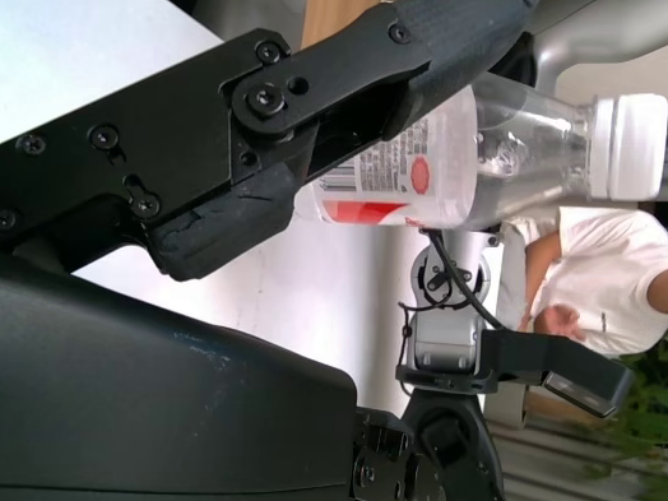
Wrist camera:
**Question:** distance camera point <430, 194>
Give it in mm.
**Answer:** Approximately 168 millimeters

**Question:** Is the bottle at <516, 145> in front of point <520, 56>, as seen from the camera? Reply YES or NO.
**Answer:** YES

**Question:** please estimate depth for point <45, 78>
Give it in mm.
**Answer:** Approximately 165 millimeters

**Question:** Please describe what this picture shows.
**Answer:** A black robotic gripper is beside a clear plastic bottle with a white cap, with a white surface, another robotic arm and a person in a white shirt beyond it.

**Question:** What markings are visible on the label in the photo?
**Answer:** The label bears a barcode, lines of small printed text and red markings.

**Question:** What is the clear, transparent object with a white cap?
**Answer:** It is a plastic bottle.

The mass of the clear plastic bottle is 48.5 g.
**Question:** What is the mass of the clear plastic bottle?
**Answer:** The mass of the clear plastic bottle is 48.5 g.

